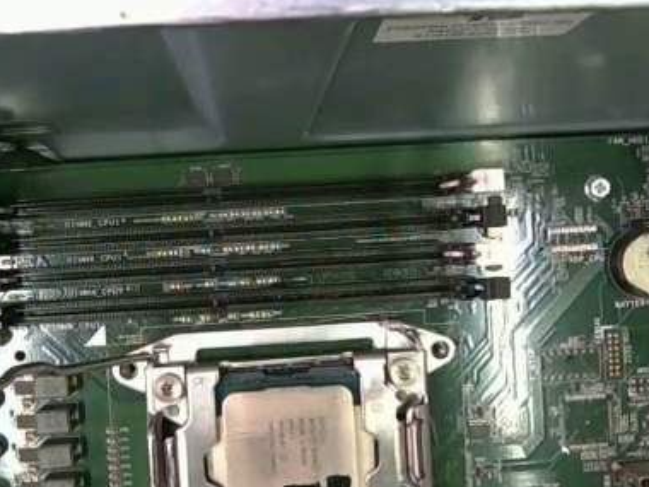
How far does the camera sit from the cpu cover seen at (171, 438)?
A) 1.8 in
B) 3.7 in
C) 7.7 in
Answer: C) 7.7 in
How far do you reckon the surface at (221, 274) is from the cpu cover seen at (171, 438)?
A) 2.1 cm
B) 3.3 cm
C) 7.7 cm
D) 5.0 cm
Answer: D) 5.0 cm
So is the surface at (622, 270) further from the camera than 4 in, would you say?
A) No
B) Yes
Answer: B) Yes
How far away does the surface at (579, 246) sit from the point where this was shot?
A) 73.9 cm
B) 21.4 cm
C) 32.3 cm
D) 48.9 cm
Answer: B) 21.4 cm
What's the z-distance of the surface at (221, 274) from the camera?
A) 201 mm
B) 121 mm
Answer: A) 201 mm
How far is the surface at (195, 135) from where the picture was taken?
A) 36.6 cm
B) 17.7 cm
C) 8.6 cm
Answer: B) 17.7 cm
